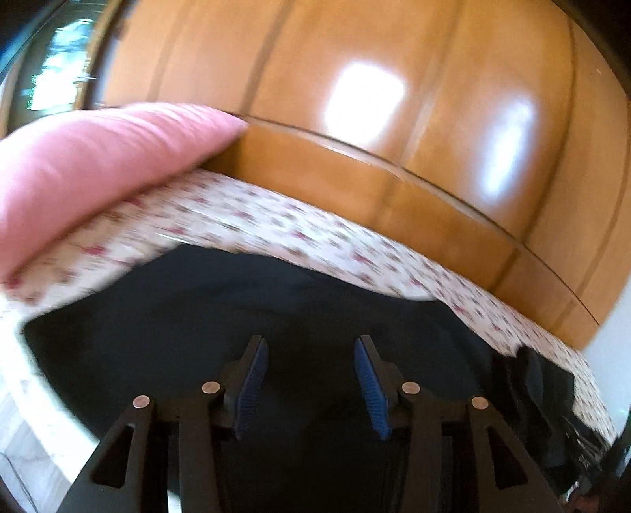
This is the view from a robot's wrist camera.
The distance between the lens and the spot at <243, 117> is 48.8 cm.
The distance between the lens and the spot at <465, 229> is 48.2 cm.
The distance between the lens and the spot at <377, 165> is 47.8 cm.
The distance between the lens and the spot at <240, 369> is 8.9 cm.
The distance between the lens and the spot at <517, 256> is 46.0 cm.
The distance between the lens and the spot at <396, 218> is 52.2 cm.
